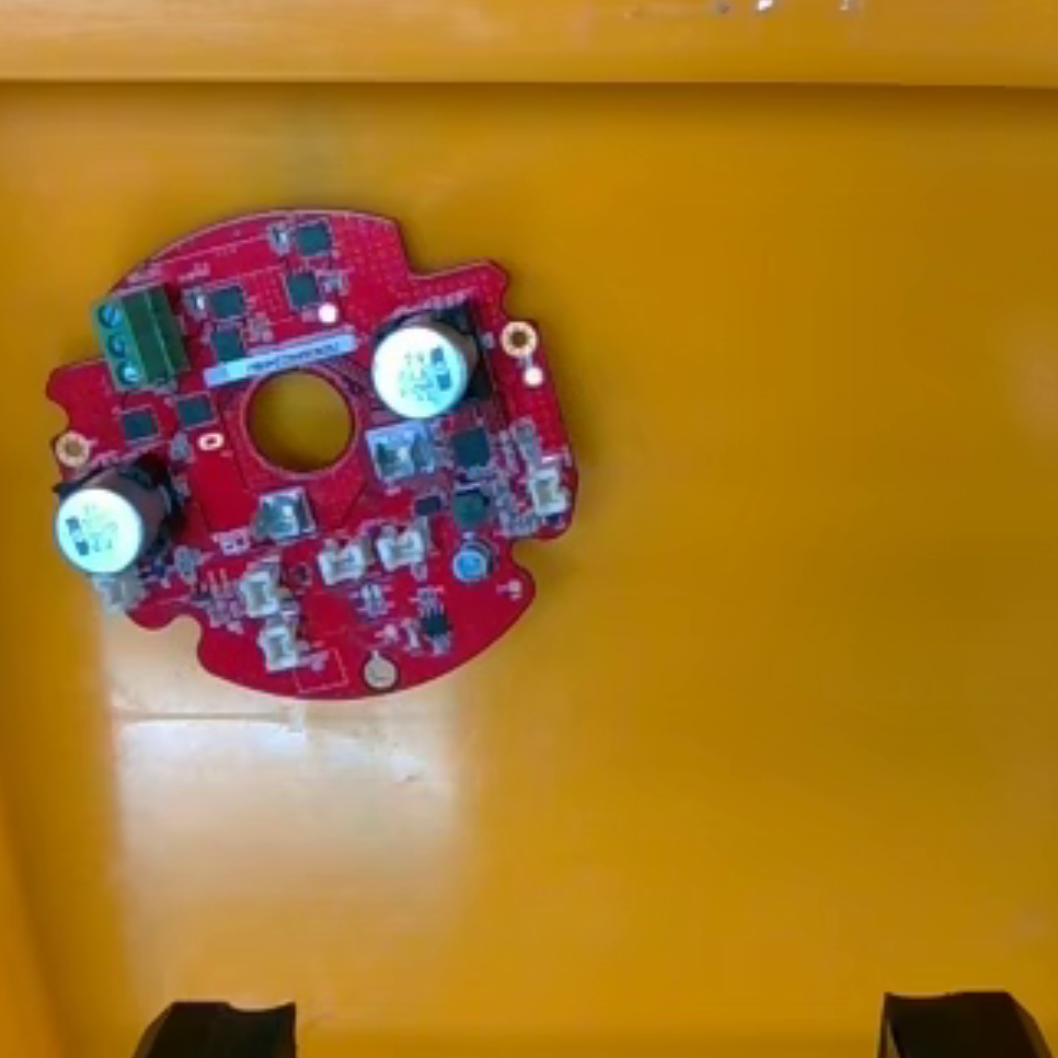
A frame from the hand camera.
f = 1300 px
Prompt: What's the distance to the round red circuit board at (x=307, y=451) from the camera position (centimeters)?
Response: The round red circuit board at (x=307, y=451) sits 23.4 cm from the camera.

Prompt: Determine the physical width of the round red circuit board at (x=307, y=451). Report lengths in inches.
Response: The round red circuit board at (x=307, y=451) measures 3.6 in across.

